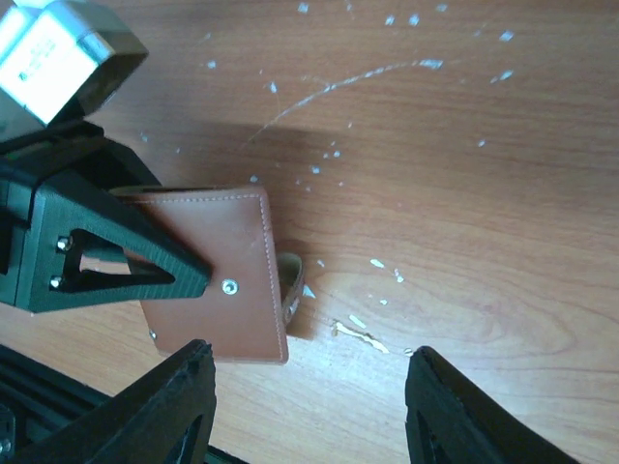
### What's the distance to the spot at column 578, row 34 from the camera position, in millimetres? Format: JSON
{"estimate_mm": 165}

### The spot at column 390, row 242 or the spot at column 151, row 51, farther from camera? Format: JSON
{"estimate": "spot at column 151, row 51"}

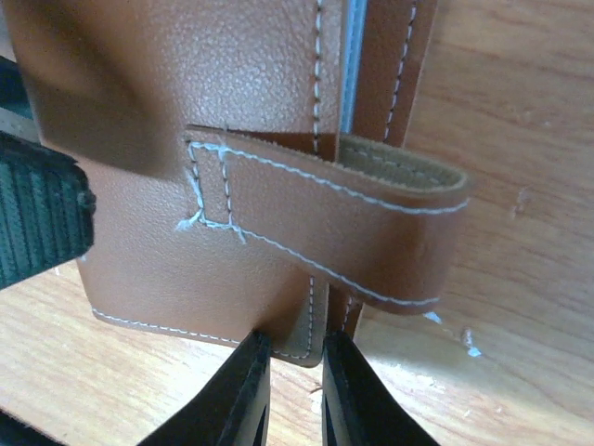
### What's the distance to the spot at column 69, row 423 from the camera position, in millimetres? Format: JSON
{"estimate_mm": 174}

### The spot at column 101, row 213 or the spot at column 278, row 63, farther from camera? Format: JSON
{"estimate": "spot at column 101, row 213"}

